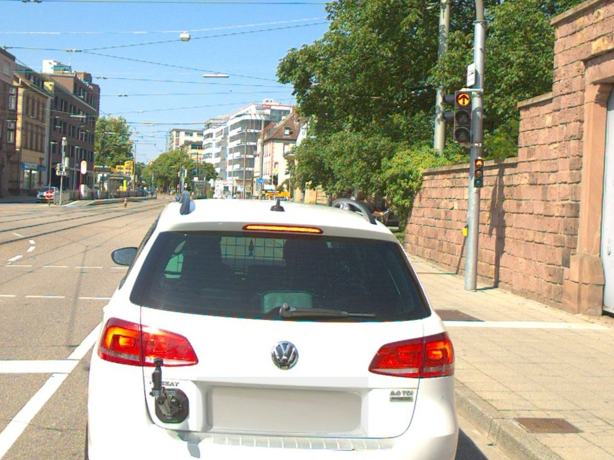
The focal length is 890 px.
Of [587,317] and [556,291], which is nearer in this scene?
[587,317]

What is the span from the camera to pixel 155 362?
12.7ft

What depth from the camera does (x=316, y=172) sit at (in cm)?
5262

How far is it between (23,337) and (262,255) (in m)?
5.59

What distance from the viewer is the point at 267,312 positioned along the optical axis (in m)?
3.68

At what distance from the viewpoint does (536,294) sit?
1357 cm

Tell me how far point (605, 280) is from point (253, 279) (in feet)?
29.5

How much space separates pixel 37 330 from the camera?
9.04m

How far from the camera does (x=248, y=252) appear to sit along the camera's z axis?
390 centimetres

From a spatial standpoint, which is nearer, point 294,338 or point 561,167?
point 294,338

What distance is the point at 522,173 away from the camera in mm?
14349

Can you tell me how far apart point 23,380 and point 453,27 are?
21.9m

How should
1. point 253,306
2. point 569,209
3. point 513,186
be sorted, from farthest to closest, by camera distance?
point 513,186, point 569,209, point 253,306

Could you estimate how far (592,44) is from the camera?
38.5ft

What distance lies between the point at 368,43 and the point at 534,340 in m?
17.7

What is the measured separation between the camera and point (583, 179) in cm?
1206

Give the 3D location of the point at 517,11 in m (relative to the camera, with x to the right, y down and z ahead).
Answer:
(4.76, -4.72, 20.24)

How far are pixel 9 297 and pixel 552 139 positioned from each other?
315 inches

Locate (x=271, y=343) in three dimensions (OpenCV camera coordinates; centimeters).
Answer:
(-15, 44, 363)

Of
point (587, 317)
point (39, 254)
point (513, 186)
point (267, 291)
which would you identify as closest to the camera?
point (267, 291)

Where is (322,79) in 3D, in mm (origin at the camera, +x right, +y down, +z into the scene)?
(450, -4195, 25749)

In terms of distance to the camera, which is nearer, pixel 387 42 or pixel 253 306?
pixel 253 306

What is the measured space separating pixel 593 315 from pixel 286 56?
58.4 feet
